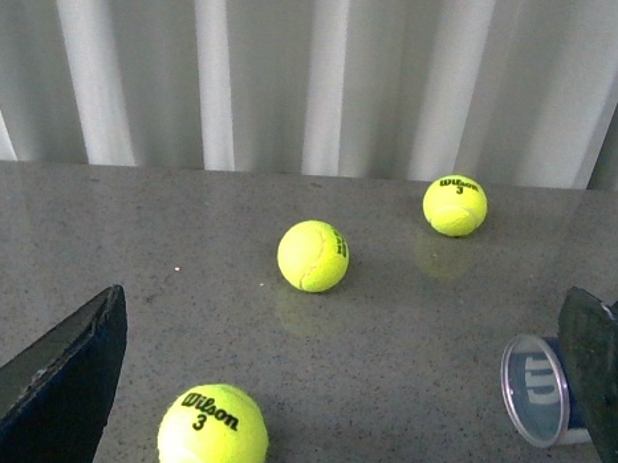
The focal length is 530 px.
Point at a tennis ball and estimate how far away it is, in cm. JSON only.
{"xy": [212, 434], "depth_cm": 30.7}
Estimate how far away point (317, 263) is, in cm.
47.4
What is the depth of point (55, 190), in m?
0.634
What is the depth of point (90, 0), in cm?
57.7
